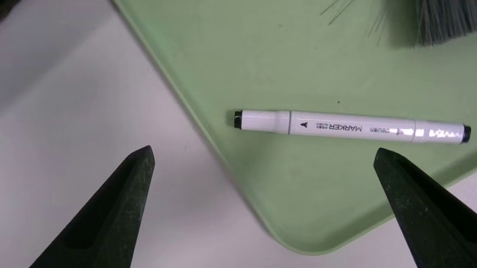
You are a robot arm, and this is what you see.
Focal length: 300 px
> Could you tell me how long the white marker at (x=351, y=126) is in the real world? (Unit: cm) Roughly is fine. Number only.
15
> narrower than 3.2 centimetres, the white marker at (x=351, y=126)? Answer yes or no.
Yes.
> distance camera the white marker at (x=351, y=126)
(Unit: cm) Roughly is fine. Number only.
19
